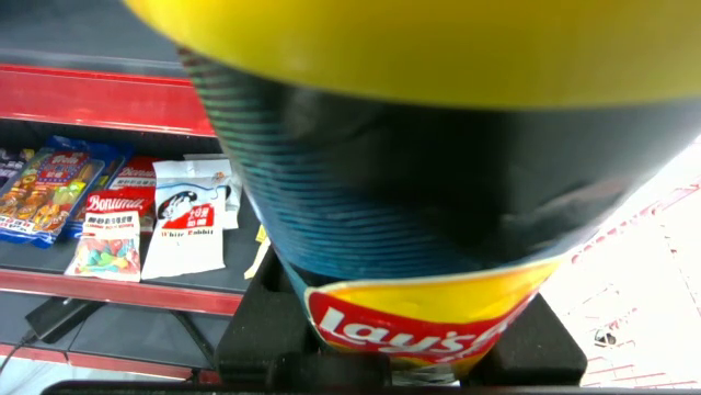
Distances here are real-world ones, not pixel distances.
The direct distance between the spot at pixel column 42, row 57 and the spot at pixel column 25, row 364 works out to 1087 mm.
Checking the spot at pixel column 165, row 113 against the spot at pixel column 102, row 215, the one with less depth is the spot at pixel column 165, row 113.
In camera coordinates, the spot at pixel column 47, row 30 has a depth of 289 mm.
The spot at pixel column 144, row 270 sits 609 mm from the camera.
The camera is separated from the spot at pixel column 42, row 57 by 263 mm.
